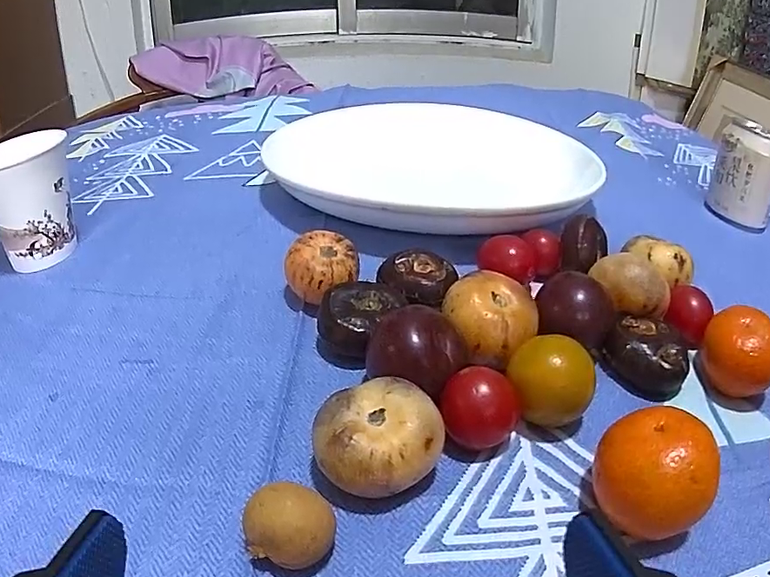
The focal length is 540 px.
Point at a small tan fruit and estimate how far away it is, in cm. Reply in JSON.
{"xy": [291, 526], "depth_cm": 15.4}
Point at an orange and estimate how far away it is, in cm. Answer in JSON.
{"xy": [658, 460], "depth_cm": 14.7}
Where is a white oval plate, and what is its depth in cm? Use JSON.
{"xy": [406, 165], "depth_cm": 41.0}
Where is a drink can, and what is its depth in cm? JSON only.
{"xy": [750, 162], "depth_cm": 32.8}
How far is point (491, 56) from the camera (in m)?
1.295
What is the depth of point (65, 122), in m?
1.234
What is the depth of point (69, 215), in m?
0.324
